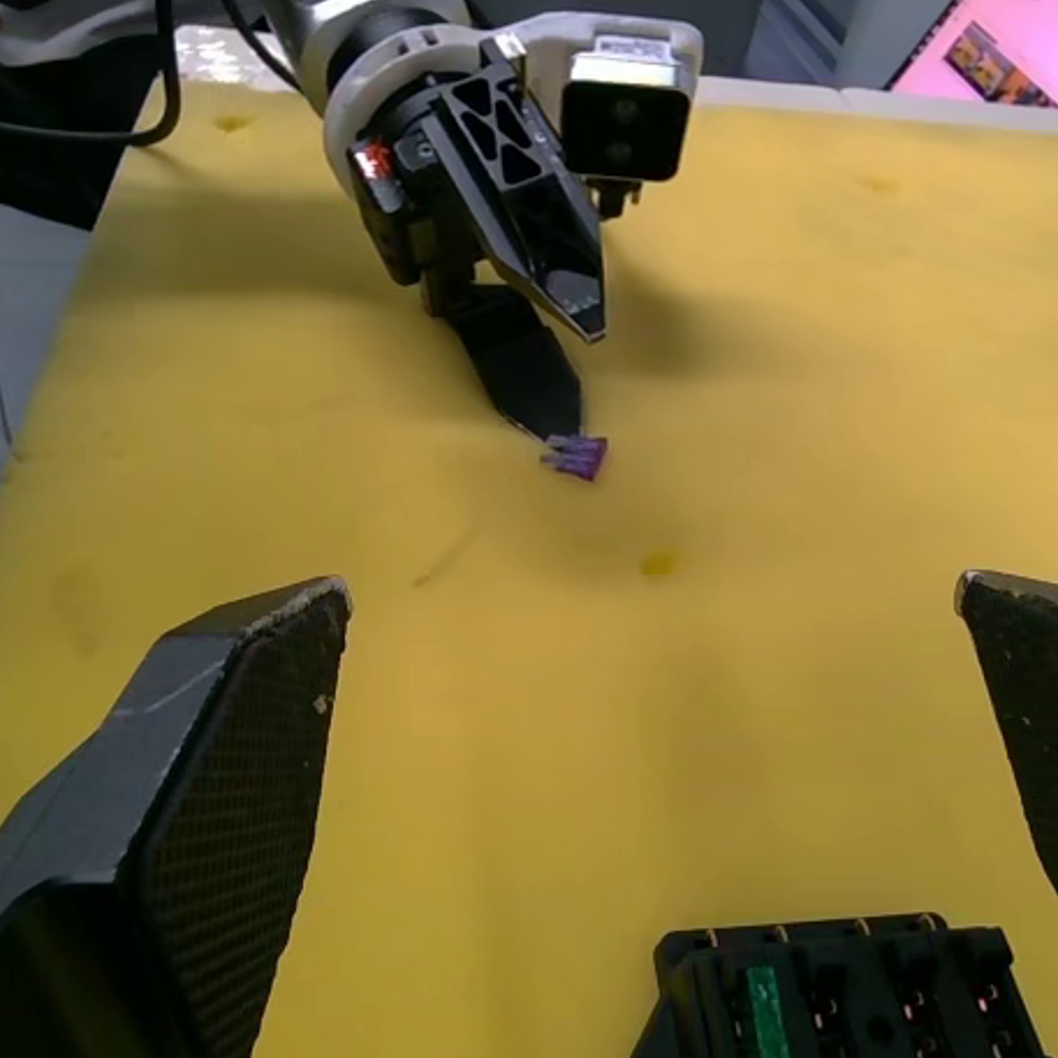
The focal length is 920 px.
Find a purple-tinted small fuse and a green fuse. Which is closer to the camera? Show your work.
Purple-tinted small fuse: pixel (579, 457), depth ≈ 28.2 cm
Green fuse: pixel (758, 982), depth ≈ 15.8 cm
Depths: 15.8 < 28.2
Closer to the camera: green fuse
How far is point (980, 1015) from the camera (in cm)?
16.7
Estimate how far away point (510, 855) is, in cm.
19.9
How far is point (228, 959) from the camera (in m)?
0.069
